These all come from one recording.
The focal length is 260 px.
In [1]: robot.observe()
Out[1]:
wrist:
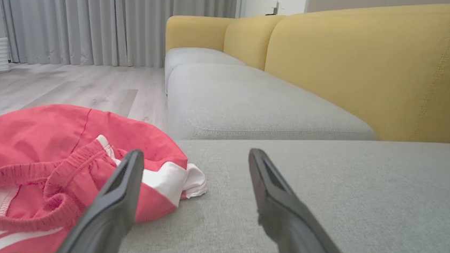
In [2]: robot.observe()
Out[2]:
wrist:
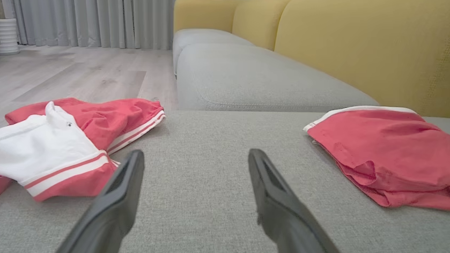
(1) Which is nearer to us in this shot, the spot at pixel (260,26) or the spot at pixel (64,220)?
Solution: the spot at pixel (64,220)
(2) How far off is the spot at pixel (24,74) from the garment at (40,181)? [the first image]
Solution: ~3.20 meters
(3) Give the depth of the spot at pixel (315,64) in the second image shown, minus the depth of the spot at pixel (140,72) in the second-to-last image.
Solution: -1.95 meters
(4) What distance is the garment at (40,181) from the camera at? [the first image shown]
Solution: ~0.21 meters
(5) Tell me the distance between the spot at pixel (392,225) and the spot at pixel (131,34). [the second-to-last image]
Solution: ~3.75 meters
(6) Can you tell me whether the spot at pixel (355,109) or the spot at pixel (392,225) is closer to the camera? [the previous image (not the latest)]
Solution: the spot at pixel (392,225)
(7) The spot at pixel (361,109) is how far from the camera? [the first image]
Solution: ~0.91 meters
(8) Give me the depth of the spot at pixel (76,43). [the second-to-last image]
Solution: ~3.35 meters
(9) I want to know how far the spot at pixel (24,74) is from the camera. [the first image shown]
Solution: ~2.62 meters
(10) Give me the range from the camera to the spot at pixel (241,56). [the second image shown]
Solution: ~1.19 meters
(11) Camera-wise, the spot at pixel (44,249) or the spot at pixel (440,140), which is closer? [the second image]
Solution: the spot at pixel (44,249)
